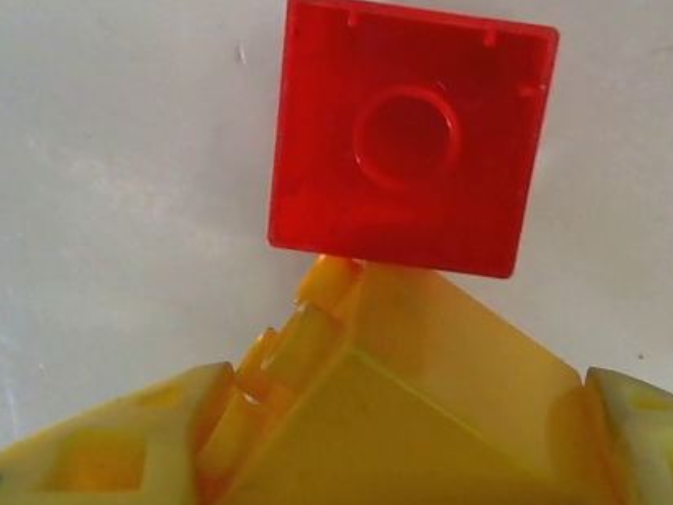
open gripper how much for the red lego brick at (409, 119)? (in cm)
3 centimetres
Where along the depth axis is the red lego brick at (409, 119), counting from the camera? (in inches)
3 inches
